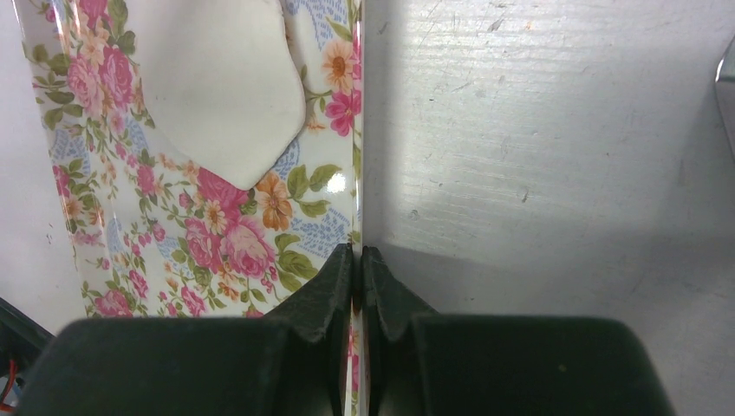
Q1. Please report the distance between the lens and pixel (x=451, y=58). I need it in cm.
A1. 11.8

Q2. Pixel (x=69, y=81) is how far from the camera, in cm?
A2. 21.6

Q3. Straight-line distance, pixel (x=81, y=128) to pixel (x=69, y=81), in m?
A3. 0.027

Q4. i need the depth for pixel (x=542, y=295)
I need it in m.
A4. 0.123

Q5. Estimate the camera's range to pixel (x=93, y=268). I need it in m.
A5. 0.246

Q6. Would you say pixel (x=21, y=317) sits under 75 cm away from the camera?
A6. yep

